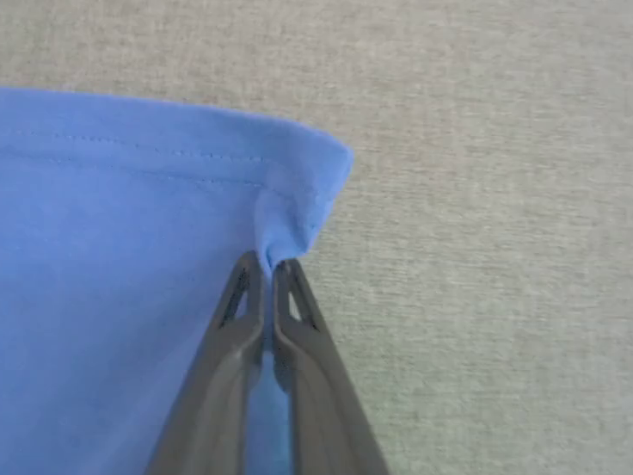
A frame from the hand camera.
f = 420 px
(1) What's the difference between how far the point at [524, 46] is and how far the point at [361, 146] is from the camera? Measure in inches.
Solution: 0.9
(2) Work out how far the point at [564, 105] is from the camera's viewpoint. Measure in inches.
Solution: 6.3
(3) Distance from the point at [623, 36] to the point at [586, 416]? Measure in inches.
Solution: 5.6
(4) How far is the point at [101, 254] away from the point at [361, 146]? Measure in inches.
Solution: 3.5
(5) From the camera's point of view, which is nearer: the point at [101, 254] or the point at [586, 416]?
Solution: point at [101, 254]
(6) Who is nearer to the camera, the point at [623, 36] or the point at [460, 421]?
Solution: point at [460, 421]
